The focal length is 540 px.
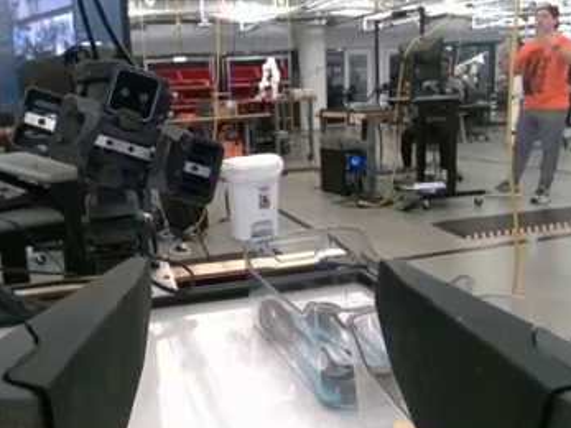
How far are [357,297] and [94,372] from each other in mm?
726

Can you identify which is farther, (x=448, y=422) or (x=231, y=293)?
(x=231, y=293)

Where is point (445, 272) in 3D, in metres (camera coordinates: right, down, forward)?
(0.943, 0.347, 3.359)

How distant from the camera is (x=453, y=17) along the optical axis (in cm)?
597.4

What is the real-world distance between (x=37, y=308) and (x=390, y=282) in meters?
0.72

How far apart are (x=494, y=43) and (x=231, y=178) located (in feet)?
12.22

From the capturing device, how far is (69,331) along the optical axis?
2.71 inches

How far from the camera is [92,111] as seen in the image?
42.3 centimetres

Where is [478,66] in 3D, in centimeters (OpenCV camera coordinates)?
(198.5, -154.8, 576.9)

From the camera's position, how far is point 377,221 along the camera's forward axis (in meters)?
4.48

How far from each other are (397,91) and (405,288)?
211.84 inches

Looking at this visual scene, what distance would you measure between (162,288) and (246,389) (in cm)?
27.2

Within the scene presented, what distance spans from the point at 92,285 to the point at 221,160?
43.2cm

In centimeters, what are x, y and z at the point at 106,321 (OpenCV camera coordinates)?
(-2.6, 1.6, 7.4)

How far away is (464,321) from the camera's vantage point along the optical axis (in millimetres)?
81

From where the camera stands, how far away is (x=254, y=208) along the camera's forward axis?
372.9cm

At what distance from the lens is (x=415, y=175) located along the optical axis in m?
5.26

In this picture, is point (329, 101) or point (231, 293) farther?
point (329, 101)

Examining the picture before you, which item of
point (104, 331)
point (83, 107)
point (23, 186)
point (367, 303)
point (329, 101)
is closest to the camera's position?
point (104, 331)

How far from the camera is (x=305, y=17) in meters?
5.74

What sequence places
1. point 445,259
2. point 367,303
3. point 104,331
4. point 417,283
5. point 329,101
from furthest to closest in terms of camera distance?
point 329,101 → point 445,259 → point 367,303 → point 417,283 → point 104,331

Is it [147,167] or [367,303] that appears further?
[367,303]

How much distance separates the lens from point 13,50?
1302 millimetres
